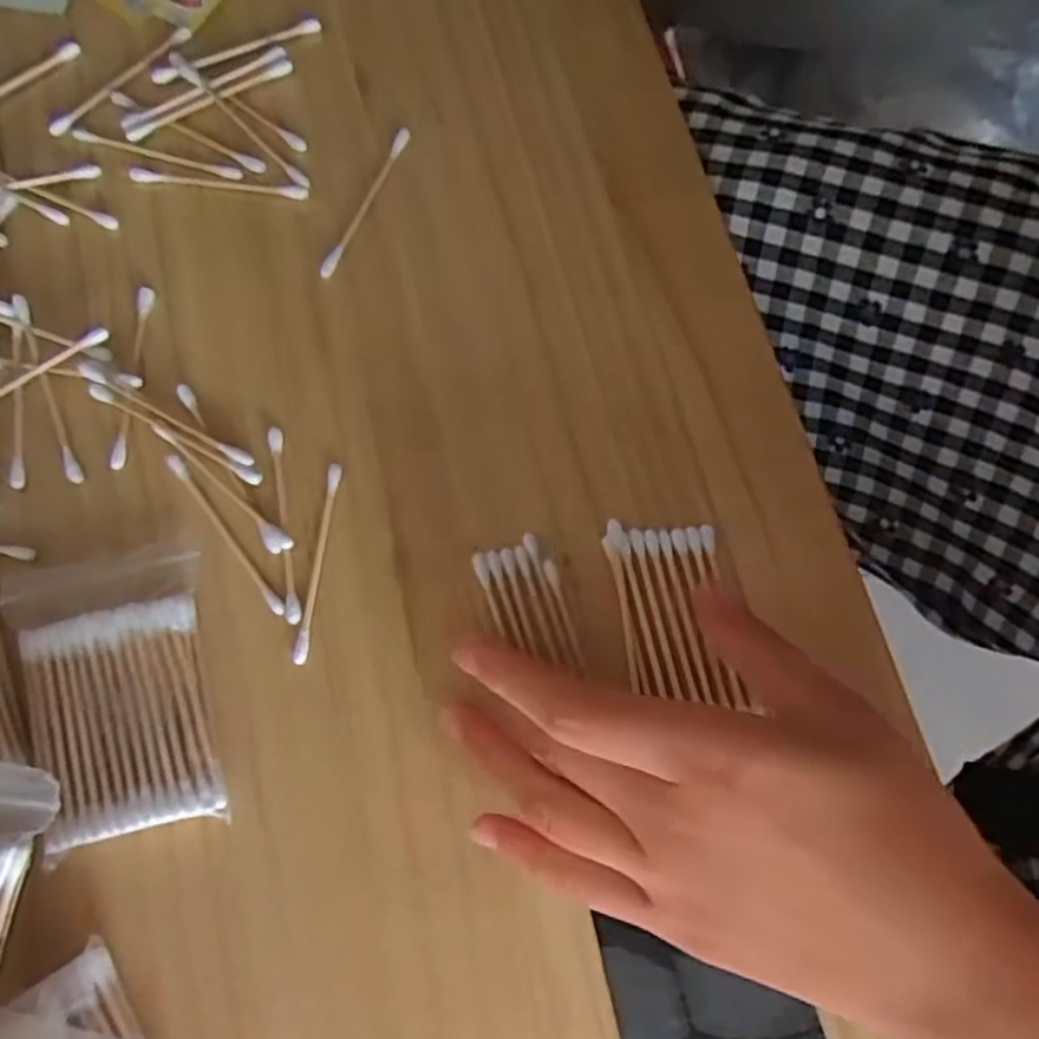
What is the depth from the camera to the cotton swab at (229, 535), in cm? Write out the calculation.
Opposite edges: (168, 453), (284, 616)
Real size across the line of sight ≈ 7.0 cm
Apparent size = √((284 − 168)² + (616 − 453)²) = 200 px
Focal length ≈ 810 px
Distance = focal length × real size ÷ apparent size = 810 × 7.0 ÷ 200 = 28.4 cm
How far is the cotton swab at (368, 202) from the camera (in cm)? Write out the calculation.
Opposite edges: (408, 128), (321, 279)
Real size across the line of sight ≈ 6.9 cm
Apparent size = √((408 − 321)² + (279 − 128)²) = 174 px
Distance = focal length × real size ÷ apparent size = 810 × 6.9 ÷ 174 = 32.1 cm
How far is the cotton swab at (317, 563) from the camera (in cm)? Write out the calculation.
Opposite edges: (337, 462), (298, 665)
Real size across the line of sight ≈ 7.3 cm
Apparent size = √((337 − 298)² + (665 − 462)²) = 207 px
Distance = focal length × real size ÷ apparent size = 810 × 7.3 ÷ 207 = 28.6 cm
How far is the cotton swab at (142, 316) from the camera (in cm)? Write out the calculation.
Opposite edges: (147, 287), (117, 471)
Real size across the line of sight ≈ 6.9 cm
Apparent size = √((147 − 117)² + (471 − 287)²) = 186 px
Distance = focal length × real size ÷ apparent size = 810 × 6.9 ÷ 186 = 30.0 cm
